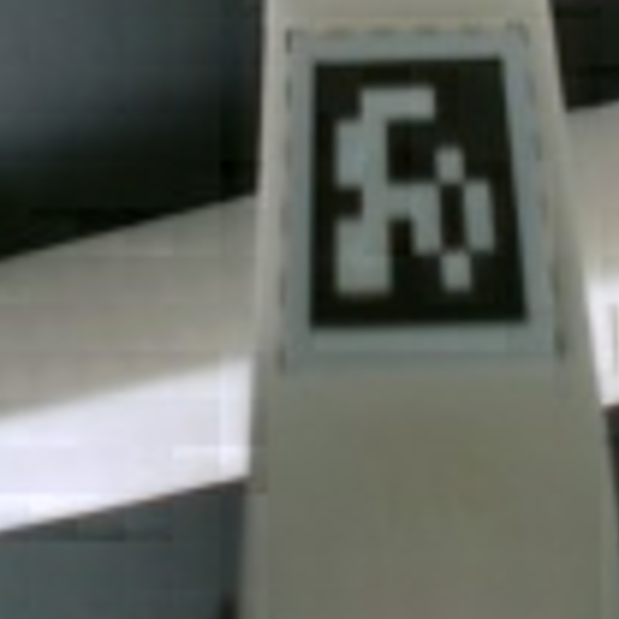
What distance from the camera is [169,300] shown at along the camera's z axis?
8.41 inches

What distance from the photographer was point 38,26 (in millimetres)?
204

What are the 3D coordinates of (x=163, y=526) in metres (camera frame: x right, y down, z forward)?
(-0.041, 0.034, 0.273)

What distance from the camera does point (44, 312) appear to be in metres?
0.223

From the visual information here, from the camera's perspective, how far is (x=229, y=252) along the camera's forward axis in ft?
0.706

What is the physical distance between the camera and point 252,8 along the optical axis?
0.648 feet

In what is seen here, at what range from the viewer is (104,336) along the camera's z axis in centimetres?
21.5

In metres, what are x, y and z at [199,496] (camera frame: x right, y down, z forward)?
(-0.030, 0.029, 0.266)

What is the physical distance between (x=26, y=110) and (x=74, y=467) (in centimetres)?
4.6

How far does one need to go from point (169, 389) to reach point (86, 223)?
38 mm

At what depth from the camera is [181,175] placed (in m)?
0.218

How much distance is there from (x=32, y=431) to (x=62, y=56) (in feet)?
0.154

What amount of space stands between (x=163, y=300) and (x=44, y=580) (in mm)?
97

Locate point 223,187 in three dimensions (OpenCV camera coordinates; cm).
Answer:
(-2.0, -1.6, 21.9)

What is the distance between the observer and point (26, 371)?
0.712 ft

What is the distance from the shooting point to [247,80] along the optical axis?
0.205 m
